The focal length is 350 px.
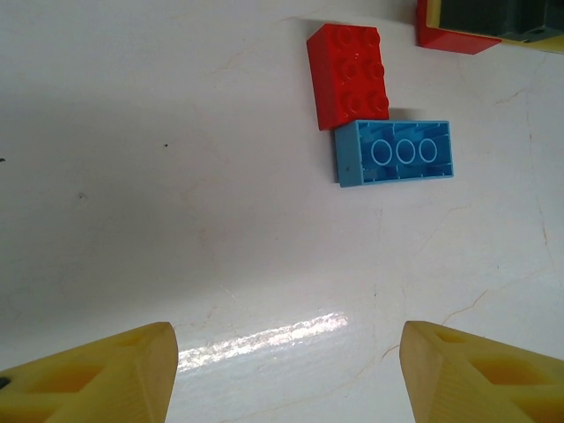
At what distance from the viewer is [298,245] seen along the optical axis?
0.580 feet

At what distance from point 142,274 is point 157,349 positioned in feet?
0.231

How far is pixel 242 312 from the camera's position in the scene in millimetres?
164

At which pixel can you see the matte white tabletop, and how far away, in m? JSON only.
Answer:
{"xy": [176, 176], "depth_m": 0.153}

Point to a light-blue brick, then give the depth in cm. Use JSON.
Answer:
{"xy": [395, 151], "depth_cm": 17.6}

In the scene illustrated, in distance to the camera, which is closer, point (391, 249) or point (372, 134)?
point (372, 134)

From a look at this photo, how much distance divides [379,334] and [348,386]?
0.109 feet

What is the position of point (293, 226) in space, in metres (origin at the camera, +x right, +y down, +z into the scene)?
(0.005, 0.008, 0.176)

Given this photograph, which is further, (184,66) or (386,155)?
(386,155)

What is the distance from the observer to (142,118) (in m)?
0.147

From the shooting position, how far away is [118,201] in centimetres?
14.3

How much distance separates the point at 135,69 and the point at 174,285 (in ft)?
0.309

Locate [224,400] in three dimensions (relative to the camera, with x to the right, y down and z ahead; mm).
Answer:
(-27, 88, 160)

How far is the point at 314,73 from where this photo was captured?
0.178 m

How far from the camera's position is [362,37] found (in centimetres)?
17.0

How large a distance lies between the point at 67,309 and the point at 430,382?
0.430ft

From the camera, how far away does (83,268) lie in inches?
5.40

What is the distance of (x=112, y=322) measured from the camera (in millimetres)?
141

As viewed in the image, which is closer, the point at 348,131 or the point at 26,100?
the point at 26,100
